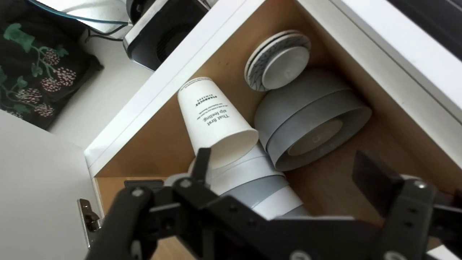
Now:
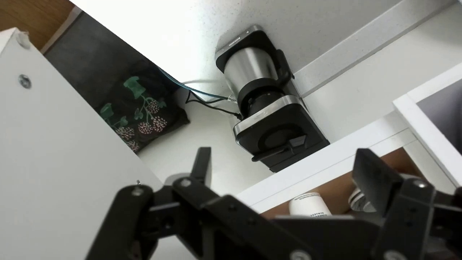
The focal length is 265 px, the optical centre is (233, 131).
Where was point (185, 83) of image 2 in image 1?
[68, 10]
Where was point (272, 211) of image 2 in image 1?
[161, 113]
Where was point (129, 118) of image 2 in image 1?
[27, 77]
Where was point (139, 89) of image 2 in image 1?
[26, 39]
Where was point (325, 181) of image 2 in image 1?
[206, 56]
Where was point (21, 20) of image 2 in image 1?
out of view
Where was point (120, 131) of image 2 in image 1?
[21, 96]
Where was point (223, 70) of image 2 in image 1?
out of view
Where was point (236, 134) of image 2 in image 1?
[126, 49]
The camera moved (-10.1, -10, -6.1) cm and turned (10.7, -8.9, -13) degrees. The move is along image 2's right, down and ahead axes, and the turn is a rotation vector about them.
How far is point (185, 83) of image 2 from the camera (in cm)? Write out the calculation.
Match in image 1: (68, 10)
Lens distortion: small
Corrected for the turn = (68, 10) rotated by (-10.7, 8.9, 13) degrees = (150, 47)
Shift in y = 47 - 83 = -36 px
Pixels from centre = 47 - 131 = -84 px
Depth = (focal length · move down - pixels from centre · move ahead) / shift = (265 · (-10) - (-84) · (-6.1)) / (-36) = (-2650 - 512.4) / (-36) = -3162.4 / (-36) = 87.8 cm
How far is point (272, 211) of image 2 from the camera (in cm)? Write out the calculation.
Match in image 1: (161, 113)
Lens distortion: small
Corrected for the turn = (161, 113) rotated by (-10.7, 8.9, 13) degrees = (204, 151)
Shift in x = 204 - 272 = -68 px
Pixels from centre = 204 - 233 = -29 px
Depth = (focal length · move right - pixels from centre · move ahead) / shift = (265 · (-10.1) - (-29) · (-6.1)) / (-68) = (-2676.5 - 176.9) / (-68) = -2853.4 / (-68) = 42.0 cm
